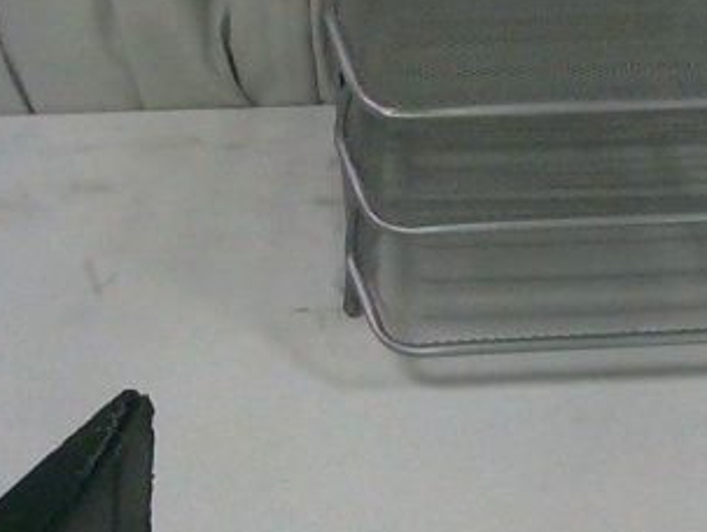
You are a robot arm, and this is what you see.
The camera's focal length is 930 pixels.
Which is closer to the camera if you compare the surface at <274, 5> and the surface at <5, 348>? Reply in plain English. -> I'd say the surface at <5, 348>.
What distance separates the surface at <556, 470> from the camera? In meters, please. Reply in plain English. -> Roughly 0.439 m.
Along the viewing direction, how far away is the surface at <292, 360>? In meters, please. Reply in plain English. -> It's 0.519 m away.
